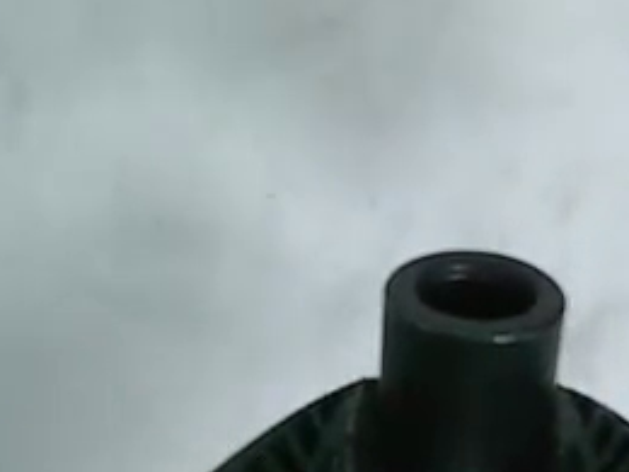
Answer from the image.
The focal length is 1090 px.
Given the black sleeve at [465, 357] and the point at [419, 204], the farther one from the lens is the point at [419, 204].
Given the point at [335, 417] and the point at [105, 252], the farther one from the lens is the point at [105, 252].
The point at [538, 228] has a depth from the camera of 17.0 cm.
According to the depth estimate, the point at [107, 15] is 17.0 cm from the camera.
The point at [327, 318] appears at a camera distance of 17.9 cm.
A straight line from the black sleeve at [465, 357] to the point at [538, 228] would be 6.1 cm long.
